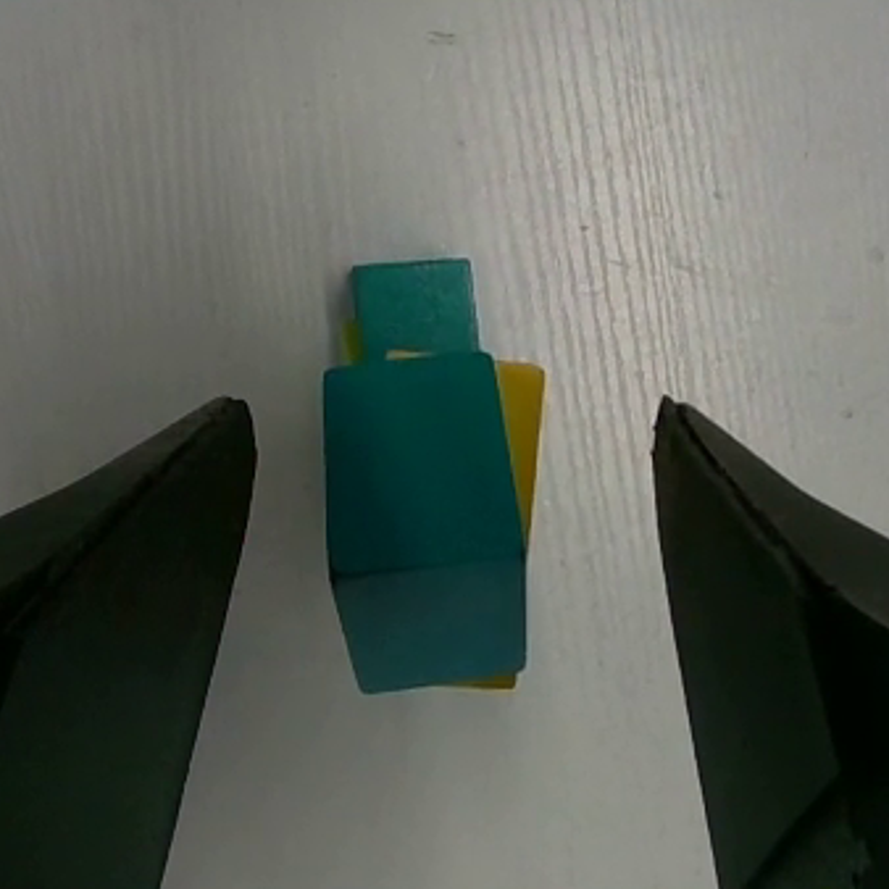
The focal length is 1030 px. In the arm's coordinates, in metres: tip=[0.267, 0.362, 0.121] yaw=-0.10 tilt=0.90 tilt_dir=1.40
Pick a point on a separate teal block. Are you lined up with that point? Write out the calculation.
Separate teal block: pixel (408, 303)
Going straight down, the gripper lands at: (451, 427)
Gap right in the image ≈ -0.006 m
Gap up in the image ≈ 0.019 m
Image right, in the arm's axes = (cos(yaw), sin(yaw)) = (cos(-0.10), sin(-0.10)) = (0.995, -0.100)
Image up, in the arm's axes = (-sin(yaw), cos(yaw)) = (0.100, 0.995)
Move = gap right × image right + gap up × image up = -0.006 × (0.995, -0.100) + 0.019 × (0.100, 0.995) = (-0.004, 0.020) m
New position = tip + move = (0.267, 0.362) + (-0.004, 0.020) = (0.263, 0.382) m
Distance to move = √((-0.004)² + 0.020²) = 0.02040 m
Lined up (within 0.02 m)? 0.02040 ≥ 0.02, so no
